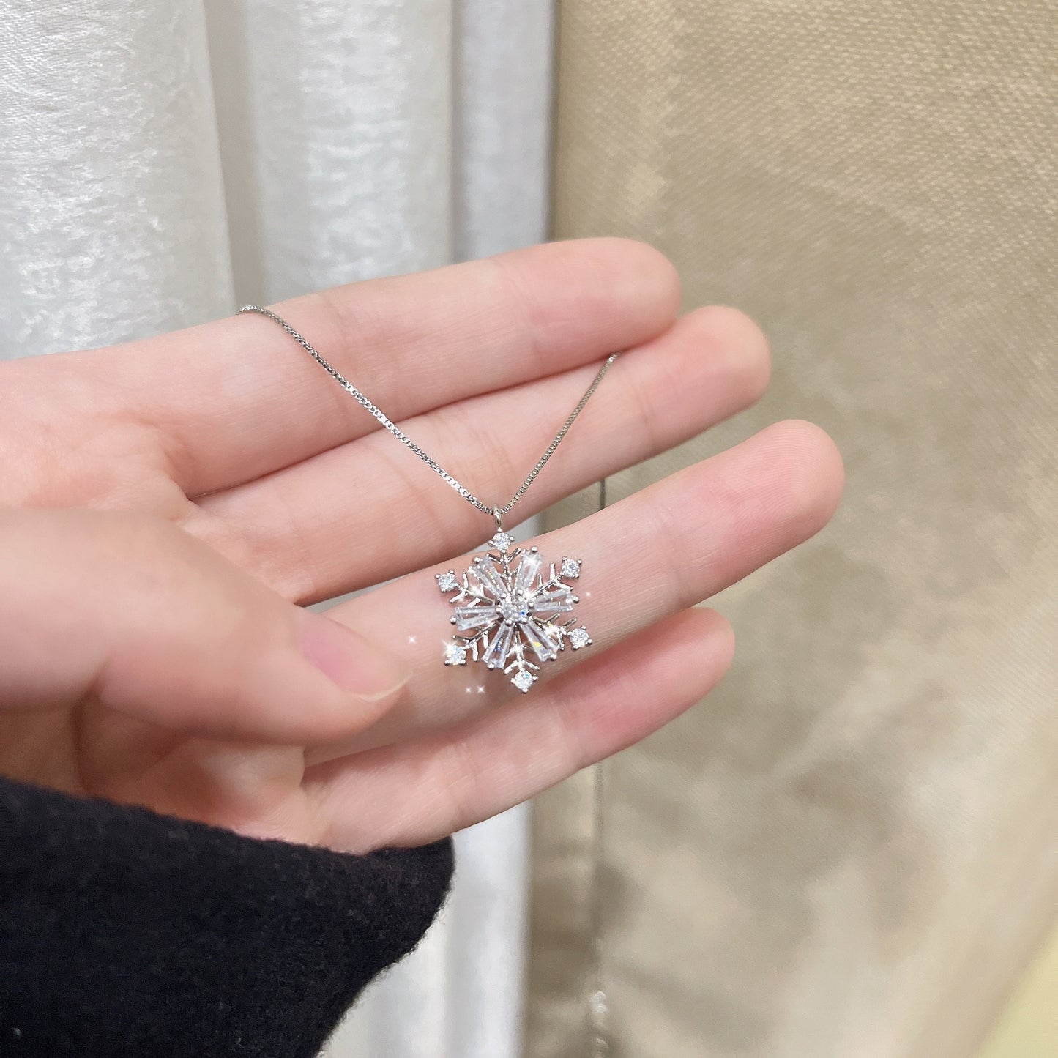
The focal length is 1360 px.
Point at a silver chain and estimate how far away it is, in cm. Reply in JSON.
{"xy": [423, 454], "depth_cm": 17.2}
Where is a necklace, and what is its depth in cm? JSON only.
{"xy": [499, 575], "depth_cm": 16.3}
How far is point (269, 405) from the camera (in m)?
0.164
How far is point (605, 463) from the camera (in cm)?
17.7
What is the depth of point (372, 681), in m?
0.139
